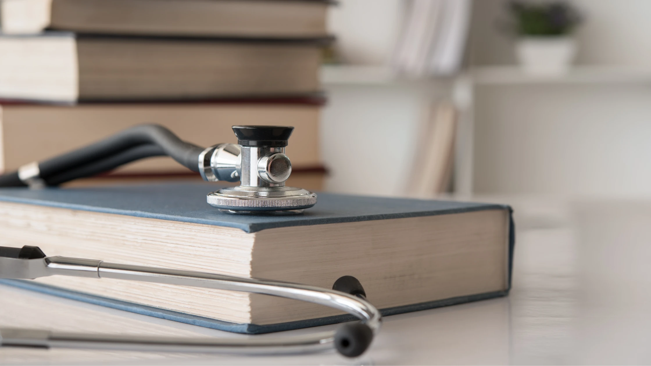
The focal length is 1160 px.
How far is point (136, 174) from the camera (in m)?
1.380
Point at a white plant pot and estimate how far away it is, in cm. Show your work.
Pixel: (545, 55)
Edges: (516, 55), (575, 55)
Apparent span = 575 - 516 = 59 px
True span ≈ 11.2 cm
Distance from the camera = focal length × true span / apparent span = 1160 × 11.2 / 59 = 220.2 cm
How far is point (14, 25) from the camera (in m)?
1.371
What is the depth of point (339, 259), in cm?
105.3
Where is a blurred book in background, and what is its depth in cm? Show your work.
Pixel: (435, 153)
Edges: (424, 197), (447, 101)
Apparent span = √((447 - 424)² + (197 - 101)²) = 99 px
True span ≈ 18.7 cm
Distance from the camera = focal length × true span / apparent span = 1160 × 18.7 / 99 = 219.1 cm
